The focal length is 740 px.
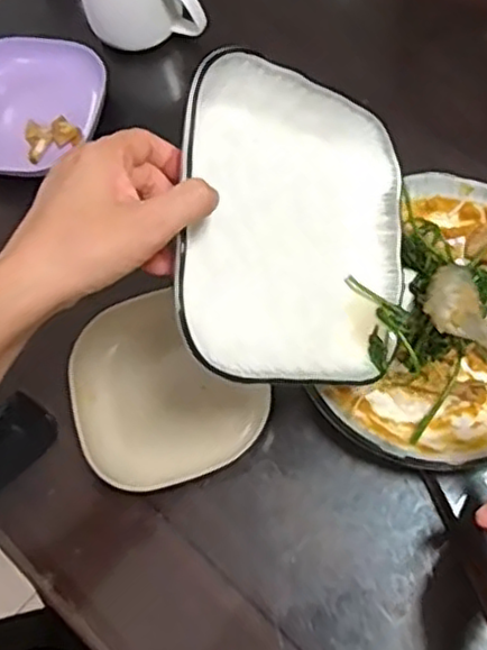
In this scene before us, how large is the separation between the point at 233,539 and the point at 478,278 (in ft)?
0.869

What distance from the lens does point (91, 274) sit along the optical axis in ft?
1.239

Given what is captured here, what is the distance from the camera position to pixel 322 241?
522mm

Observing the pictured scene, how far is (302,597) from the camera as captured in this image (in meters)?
0.560

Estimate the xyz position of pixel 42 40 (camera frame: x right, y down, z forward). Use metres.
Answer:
(-0.194, -0.274, 0.705)

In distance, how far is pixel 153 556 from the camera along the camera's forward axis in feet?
2.903

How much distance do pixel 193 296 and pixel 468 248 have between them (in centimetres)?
24.0

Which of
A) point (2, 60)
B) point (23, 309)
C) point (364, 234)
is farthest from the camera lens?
point (2, 60)

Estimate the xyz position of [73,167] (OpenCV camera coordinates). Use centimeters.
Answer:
(-8.9, -8.4, 39.5)

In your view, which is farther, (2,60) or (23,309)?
(2,60)

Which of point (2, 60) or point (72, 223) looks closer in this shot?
point (72, 223)

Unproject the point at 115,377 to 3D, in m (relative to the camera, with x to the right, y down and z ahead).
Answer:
(-0.099, 0.038, 0.612)

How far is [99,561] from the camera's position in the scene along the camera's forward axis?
30.01 inches

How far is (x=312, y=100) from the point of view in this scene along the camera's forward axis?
1.603 feet

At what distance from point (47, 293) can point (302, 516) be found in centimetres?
28.7

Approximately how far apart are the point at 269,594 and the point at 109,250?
1.007ft

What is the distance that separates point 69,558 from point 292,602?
0.278 m

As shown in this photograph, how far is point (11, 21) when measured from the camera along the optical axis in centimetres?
78.2

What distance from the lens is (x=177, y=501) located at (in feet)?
1.976

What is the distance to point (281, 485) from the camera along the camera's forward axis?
1.932ft

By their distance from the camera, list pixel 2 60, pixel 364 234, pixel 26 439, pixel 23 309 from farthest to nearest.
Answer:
1. pixel 2 60
2. pixel 364 234
3. pixel 26 439
4. pixel 23 309

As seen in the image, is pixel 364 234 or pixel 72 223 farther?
pixel 364 234

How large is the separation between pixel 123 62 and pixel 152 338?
30.1cm
